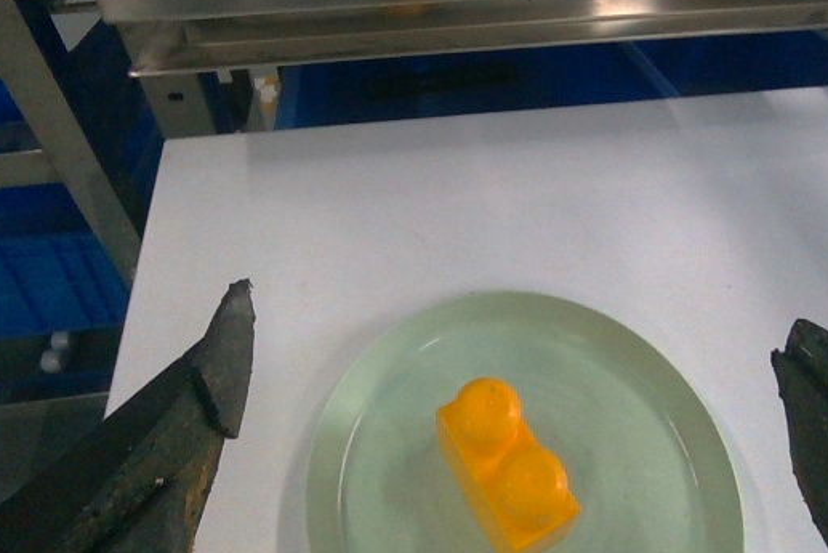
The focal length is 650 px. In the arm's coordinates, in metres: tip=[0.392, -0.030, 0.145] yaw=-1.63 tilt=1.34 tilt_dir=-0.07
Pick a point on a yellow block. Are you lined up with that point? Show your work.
Yellow block: pixel (506, 470)
Where the gripper would land, going straight down: below the image
Gap right in the image ~ 0.010 m
Gap up in the image ~ 0.047 m
Image right, in the arm's axes = (cos(yaw), sin(yaw)) = (cos(-1.63), sin(-1.63)) = (-0.059, -0.998)
Image up, in the arm's axes = (-sin(yaw), cos(yaw)) = (0.998, -0.059)
Move = gap right * image right + gap up * image up = 0.010 * (-0.059, -0.998) + 0.047 * (0.998, -0.059) = (0.046, -0.013) m
New position = tip + move = (0.392, -0.030) + (0.046, -0.013) = (0.438, -0.043) m
Distance to move = sqrt(0.046**2 + (-0.013)**2) = 0.048 m
Lined up (within 0.02 m)? 0.048 >= 0.02, so no
